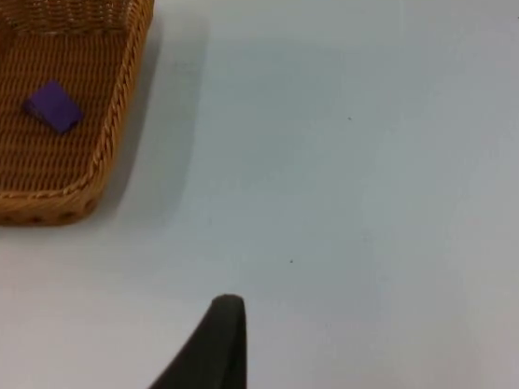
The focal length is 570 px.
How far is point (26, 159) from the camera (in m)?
0.506
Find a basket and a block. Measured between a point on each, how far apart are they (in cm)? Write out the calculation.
Basket: pixel (127, 99), depth ≈ 49.9 cm
Block: pixel (53, 107), depth ≈ 51.6 cm
Gap across the image ≈ 7.0 cm
Depth gap = 51.6 - 49.9 = 1.7 cm
Total distance = sqrt(gap across the image^2 + depth gap^2) = sqrt(7.0^2 + 1.7^2) = 7.2 cm
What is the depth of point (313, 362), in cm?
39.2
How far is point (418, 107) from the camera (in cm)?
55.1
